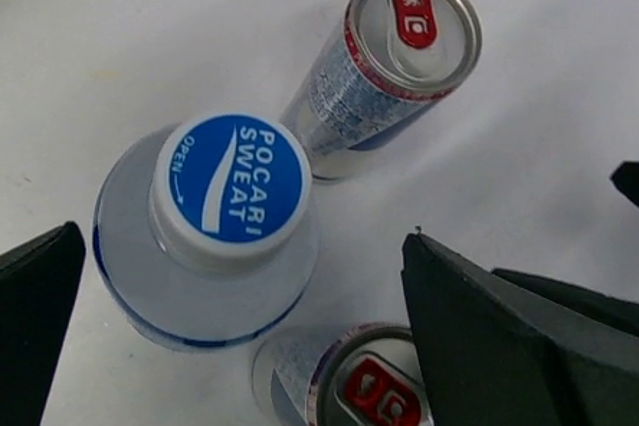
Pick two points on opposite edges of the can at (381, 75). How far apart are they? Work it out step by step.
Physical span ≈ 4.7 cm
Edges: (339, 26), (417, 118)
Apparent span = √((417 - 339)² + (118 - 26)²) = 121 px
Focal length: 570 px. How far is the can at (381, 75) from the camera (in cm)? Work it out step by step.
Depth = focal length × physical span / apparent span = 570 × 4.7 / 121 = 22.1 cm
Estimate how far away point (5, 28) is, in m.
0.317
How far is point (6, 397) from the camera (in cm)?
10.7
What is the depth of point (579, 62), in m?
0.382
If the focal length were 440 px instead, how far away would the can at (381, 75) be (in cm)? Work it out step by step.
Depth = focal length × physical span / apparent span = 440 × 4.7 / 121 = 17.1 cm
